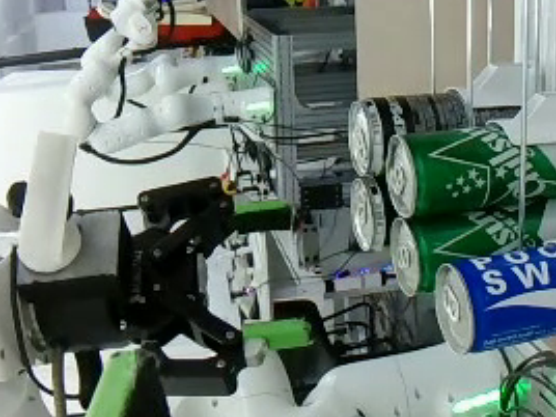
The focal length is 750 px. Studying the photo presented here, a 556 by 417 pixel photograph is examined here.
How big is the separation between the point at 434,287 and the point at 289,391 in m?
0.55

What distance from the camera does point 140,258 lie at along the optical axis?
1.554 feet

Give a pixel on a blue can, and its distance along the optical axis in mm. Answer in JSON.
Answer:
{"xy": [536, 293], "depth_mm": 386}

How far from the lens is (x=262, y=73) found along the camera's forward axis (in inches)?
112.69

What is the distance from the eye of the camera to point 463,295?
1.277ft

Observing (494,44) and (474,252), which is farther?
(494,44)

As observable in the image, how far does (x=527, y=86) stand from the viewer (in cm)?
50.4

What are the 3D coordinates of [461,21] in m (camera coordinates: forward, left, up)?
(0.666, -0.167, 0.172)

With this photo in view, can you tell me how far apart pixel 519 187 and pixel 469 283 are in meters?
0.09

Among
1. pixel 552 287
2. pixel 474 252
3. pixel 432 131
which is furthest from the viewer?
pixel 432 131

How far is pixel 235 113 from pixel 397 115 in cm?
231.9

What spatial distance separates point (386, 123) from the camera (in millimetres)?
502

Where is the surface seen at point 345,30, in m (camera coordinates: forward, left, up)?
(2.970, -0.262, 0.714)

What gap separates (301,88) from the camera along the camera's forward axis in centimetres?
292.8

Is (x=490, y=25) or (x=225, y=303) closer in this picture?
(x=490, y=25)

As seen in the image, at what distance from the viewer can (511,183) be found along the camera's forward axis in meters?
0.46

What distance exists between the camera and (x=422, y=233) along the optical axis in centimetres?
45.9

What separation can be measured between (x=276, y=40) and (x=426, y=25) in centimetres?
197.3
